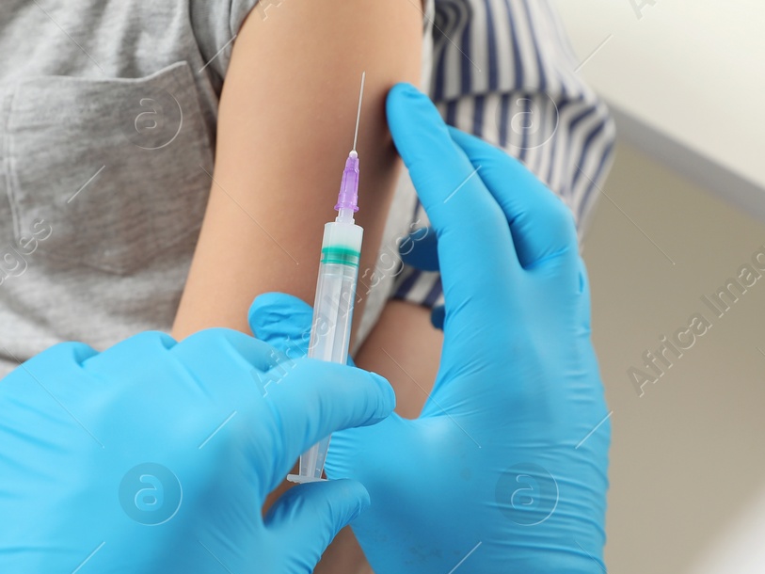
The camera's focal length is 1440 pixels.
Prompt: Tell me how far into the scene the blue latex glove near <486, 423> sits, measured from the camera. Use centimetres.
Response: about 44.6 centimetres

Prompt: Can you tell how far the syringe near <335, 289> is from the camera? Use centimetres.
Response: about 41.5 centimetres

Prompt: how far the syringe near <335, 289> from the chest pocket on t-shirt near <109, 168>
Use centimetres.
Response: about 10.6 centimetres

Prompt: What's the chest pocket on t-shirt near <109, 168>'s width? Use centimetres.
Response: about 6.9 centimetres

